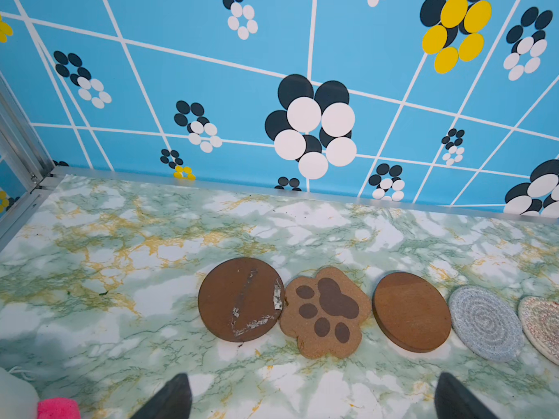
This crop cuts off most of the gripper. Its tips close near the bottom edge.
> Determine whether the scuffed brown disc seen at (241, 293) is positioned to the right of the gripper in the frame.
no
> After a 10 cm push forward along its pointing axis, is the end effector still shy of the scuffed brown disc seen at (241, 293)?
yes
